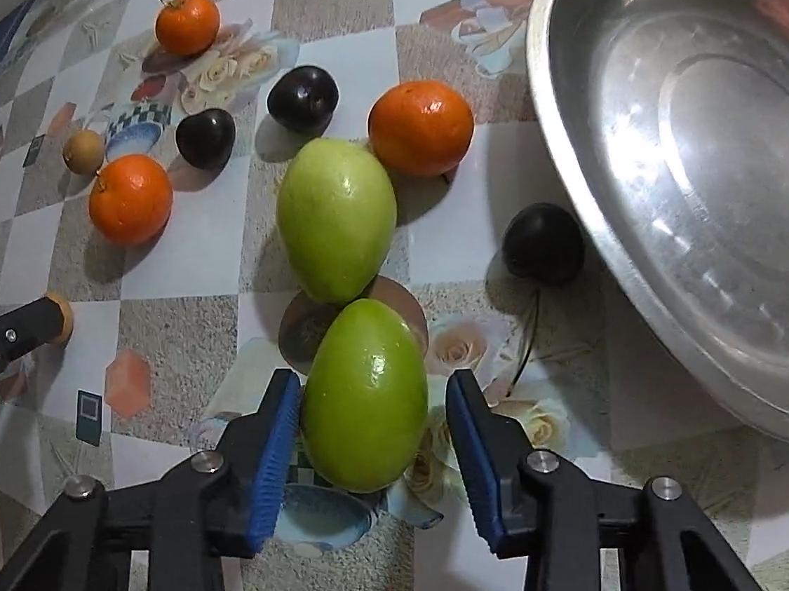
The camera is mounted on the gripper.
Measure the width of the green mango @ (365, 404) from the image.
About 35 mm.
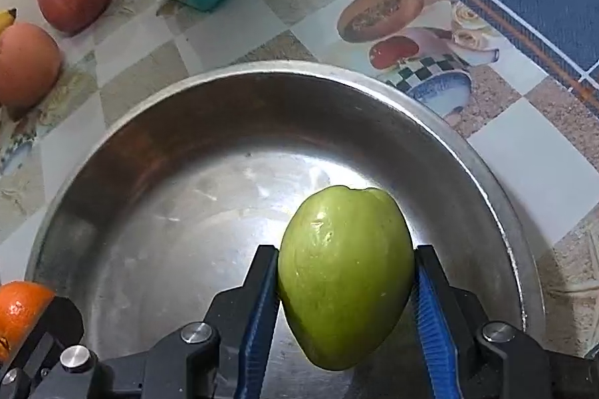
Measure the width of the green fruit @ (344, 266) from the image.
About 36 mm.
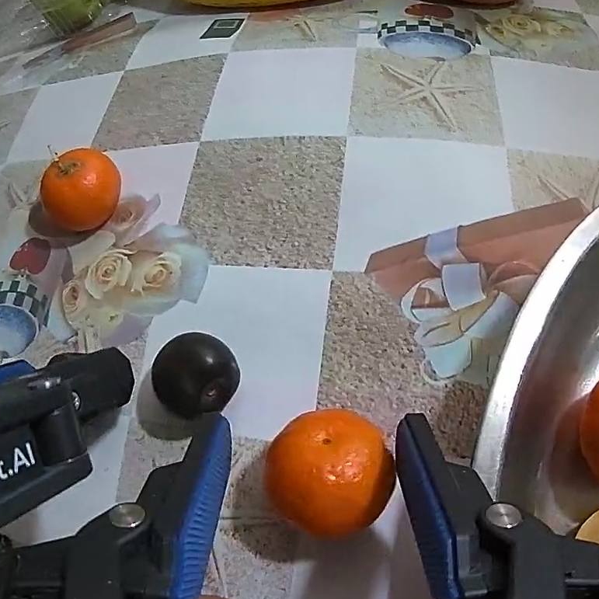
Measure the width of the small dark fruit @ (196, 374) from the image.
About 28 mm.
